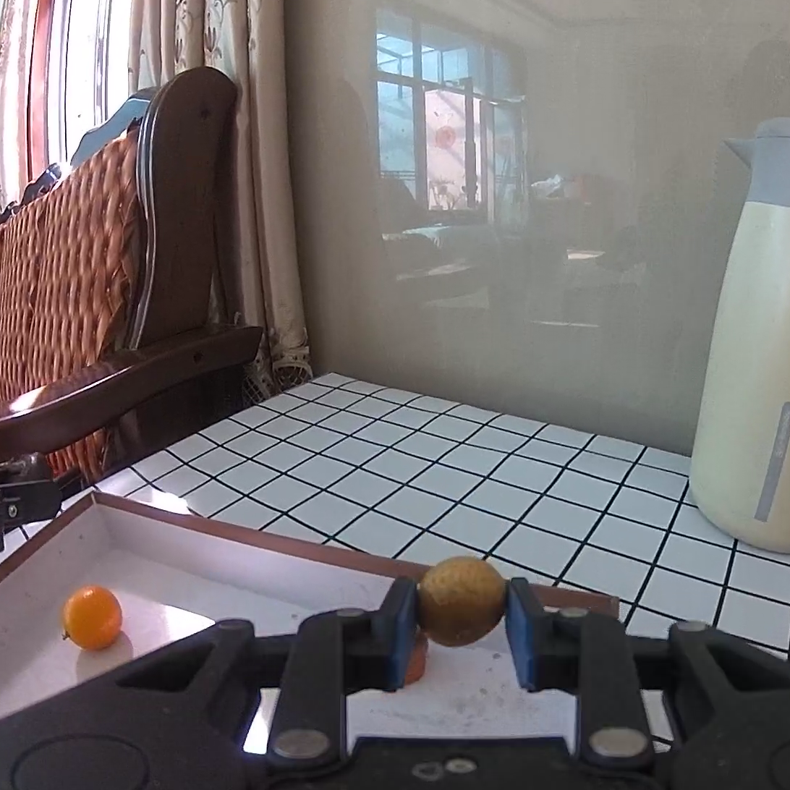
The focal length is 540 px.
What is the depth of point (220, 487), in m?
0.393
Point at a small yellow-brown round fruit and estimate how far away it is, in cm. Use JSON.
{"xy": [461, 602], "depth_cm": 13.1}
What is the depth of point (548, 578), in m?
0.302
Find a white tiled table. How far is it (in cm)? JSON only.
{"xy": [475, 477], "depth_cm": 40.3}
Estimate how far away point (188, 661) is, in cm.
7.5
